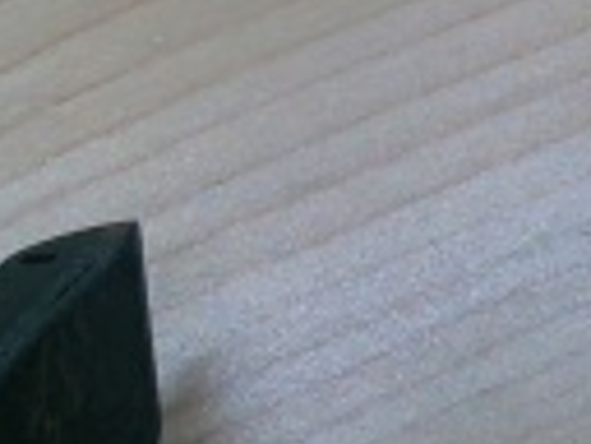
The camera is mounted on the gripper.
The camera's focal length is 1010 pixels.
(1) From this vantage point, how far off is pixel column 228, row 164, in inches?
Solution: Around 4.7in
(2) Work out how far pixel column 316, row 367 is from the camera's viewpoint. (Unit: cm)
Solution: Around 10.6cm
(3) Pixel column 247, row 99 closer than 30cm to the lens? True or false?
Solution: True
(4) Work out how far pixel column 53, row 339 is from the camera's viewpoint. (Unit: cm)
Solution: Around 7.3cm
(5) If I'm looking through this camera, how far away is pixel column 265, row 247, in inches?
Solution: Around 4.5in
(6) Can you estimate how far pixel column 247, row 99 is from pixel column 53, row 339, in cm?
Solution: Around 5.7cm
